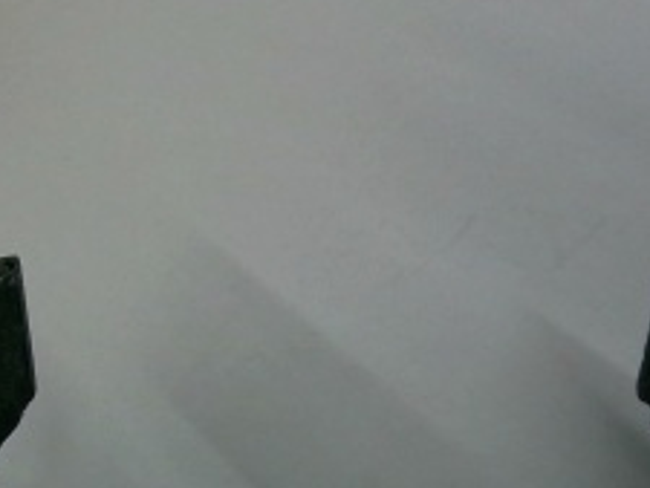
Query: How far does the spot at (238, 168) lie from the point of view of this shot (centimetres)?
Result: 14.2 cm
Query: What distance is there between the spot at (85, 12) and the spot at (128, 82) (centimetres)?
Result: 3.2 cm
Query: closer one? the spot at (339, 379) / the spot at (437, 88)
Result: the spot at (339, 379)
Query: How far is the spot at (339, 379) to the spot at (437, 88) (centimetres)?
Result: 7.2 cm
